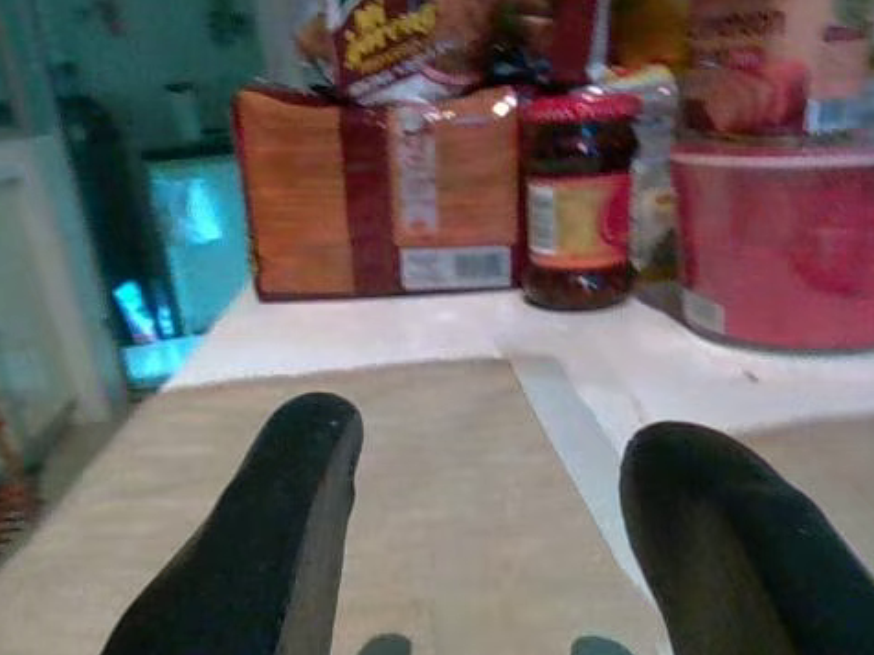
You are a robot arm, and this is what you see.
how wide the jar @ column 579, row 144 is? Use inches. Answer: Roughly 2.1 in.
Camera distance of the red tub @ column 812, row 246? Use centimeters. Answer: Roughly 29.7 cm.
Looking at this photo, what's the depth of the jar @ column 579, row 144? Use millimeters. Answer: Roughly 370 mm.
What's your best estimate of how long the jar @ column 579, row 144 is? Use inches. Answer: Roughly 4.3 in.
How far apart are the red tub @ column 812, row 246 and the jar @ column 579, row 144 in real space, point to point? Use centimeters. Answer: Roughly 12.6 cm.
